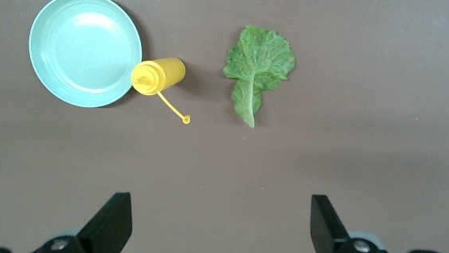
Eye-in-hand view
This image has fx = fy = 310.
- Where would you grab the yellow squeeze bottle at (153, 76), its left or right side, to pull it in toward the middle of the image?
- Right
- If the wrist camera were rolled a half turn about its viewing axis before the shot, which side of the yellow squeeze bottle at (153, 76) would the leaf appear on, right or left?
- Left
